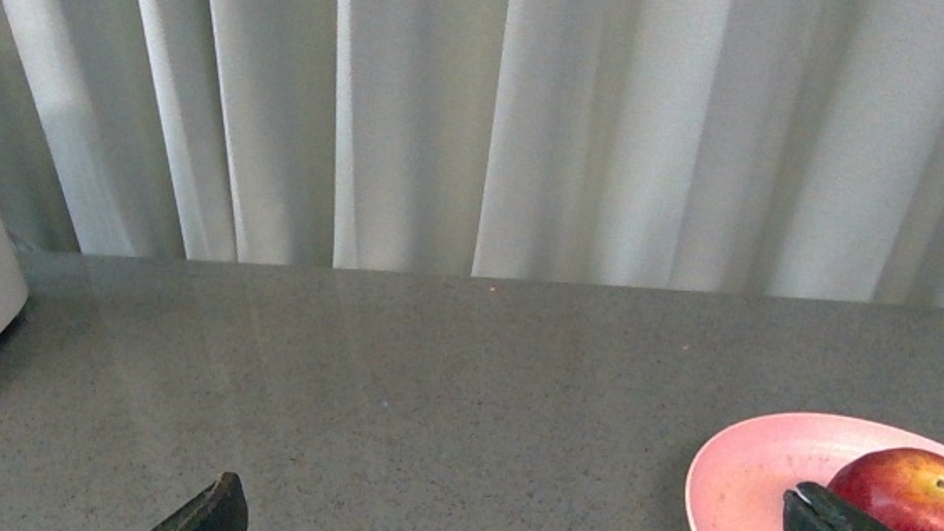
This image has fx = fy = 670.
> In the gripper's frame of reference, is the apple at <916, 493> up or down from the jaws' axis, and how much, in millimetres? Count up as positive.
-161
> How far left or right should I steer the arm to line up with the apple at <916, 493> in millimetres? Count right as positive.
234
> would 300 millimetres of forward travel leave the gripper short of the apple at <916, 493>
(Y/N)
N.
